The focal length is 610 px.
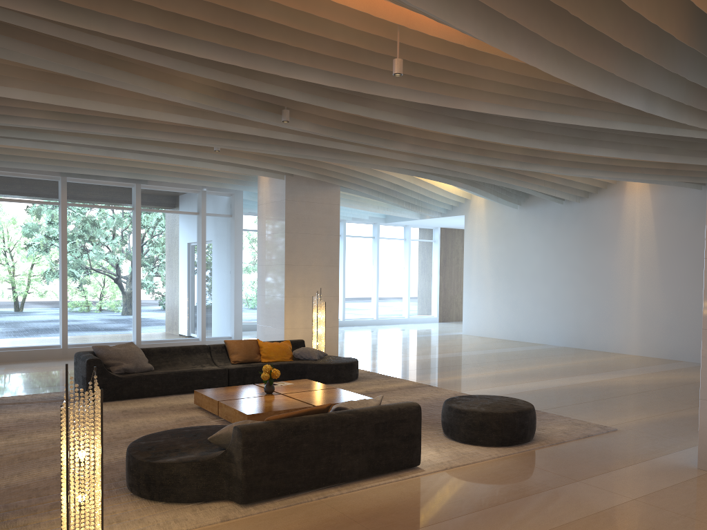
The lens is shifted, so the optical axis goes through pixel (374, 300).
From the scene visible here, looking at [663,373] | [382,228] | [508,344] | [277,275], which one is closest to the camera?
[663,373]

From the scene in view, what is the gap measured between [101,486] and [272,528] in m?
1.19

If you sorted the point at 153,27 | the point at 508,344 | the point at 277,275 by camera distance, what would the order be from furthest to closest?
the point at 508,344
the point at 277,275
the point at 153,27

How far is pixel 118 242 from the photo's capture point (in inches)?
495

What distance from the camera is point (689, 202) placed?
1259 centimetres

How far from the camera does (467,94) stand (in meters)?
6.54

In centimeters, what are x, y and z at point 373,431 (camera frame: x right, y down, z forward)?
(-1, 107, 498)

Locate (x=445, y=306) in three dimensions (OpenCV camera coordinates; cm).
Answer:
(264, 24, 2282)

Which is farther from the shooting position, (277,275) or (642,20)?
(277,275)

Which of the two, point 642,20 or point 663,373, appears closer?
point 642,20

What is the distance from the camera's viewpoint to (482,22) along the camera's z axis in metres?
4.69

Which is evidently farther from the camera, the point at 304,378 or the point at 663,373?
the point at 663,373

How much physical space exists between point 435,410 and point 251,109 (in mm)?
4227

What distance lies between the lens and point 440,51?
591 cm

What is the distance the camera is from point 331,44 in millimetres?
5543

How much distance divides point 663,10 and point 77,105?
594 cm

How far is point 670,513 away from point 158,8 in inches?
212

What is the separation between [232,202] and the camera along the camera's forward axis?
13.9 metres

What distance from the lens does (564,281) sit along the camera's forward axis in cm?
1510

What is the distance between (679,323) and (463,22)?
10.4m

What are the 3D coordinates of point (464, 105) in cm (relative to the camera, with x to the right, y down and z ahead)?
(97, -211, 665)

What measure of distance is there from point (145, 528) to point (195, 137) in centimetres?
592

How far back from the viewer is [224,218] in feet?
45.5
